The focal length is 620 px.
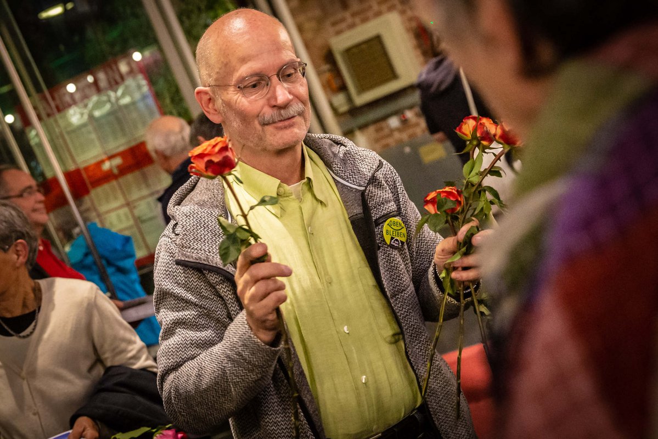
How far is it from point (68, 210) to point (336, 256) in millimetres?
4523

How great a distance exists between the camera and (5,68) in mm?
5387

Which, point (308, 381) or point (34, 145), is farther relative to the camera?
point (34, 145)

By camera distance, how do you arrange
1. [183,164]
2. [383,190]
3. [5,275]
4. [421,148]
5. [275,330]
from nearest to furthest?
[275,330], [383,190], [5,275], [183,164], [421,148]

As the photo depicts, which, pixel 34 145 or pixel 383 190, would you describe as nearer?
pixel 383 190

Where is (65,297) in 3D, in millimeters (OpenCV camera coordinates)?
(-1149, 340, 2689)

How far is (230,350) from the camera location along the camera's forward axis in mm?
1458

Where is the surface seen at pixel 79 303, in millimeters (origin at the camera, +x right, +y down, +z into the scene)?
(-1087, 367, 2689)

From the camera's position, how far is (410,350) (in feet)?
5.57

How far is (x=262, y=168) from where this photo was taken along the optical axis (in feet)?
5.84

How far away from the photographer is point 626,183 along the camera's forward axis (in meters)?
0.52

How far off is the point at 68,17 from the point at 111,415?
408cm

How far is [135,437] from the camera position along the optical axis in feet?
7.43

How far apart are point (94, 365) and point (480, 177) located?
1992 mm

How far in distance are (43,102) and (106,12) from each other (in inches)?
38.9

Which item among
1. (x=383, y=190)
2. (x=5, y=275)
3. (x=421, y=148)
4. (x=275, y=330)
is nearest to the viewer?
(x=275, y=330)

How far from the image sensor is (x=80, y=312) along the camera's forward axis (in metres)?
2.68

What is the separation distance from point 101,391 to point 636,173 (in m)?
2.44

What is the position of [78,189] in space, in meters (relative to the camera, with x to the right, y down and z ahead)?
(-2.27, -0.28, 5.61)

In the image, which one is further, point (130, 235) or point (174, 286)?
point (130, 235)

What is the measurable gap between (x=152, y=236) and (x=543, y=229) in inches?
212

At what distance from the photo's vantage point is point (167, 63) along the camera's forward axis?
5348 millimetres

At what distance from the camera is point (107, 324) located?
2721 mm
